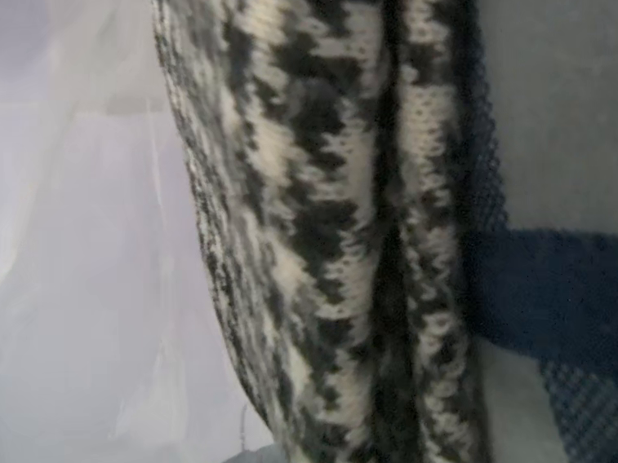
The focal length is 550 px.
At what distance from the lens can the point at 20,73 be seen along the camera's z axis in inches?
24.53

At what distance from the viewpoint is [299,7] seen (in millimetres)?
86

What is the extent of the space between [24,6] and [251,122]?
1.983 feet

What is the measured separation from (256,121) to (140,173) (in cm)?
62.0

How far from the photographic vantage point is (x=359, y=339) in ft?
0.376

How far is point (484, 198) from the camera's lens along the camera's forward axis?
9.7cm

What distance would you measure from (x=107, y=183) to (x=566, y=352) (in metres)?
0.657

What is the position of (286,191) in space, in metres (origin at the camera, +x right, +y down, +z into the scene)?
(-0.003, -0.007, 0.103)

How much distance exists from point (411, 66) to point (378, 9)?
1.1cm

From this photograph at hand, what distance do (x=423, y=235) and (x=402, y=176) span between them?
0.011 meters

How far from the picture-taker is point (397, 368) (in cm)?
12.1

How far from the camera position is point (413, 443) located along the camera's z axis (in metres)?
0.126

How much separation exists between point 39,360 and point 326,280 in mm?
688

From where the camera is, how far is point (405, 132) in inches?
3.86

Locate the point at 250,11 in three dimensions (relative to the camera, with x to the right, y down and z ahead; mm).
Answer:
(-9, -34, 91)

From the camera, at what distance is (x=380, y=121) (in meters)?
0.098

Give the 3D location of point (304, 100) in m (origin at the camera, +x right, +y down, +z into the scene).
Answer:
(0.000, -0.021, 0.093)

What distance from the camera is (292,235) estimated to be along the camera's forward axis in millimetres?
107
